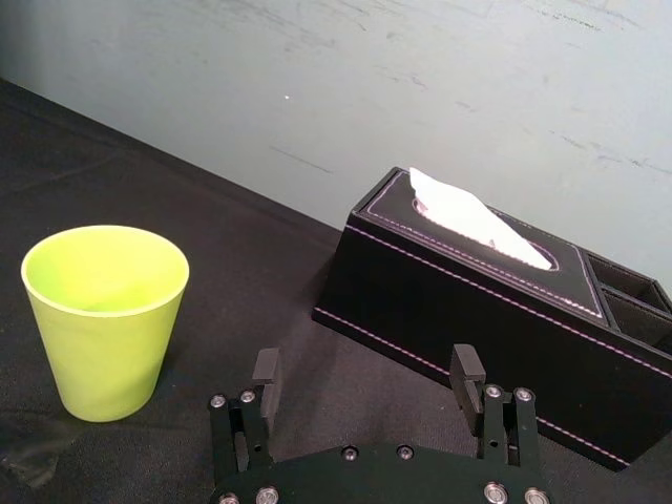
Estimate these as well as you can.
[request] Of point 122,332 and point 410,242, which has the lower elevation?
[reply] point 122,332
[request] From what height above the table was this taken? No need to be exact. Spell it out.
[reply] eight inches
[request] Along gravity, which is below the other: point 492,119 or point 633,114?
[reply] point 492,119
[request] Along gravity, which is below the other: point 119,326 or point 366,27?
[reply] point 119,326
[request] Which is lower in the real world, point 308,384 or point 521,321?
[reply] point 308,384
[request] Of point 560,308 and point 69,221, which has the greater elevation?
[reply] point 560,308
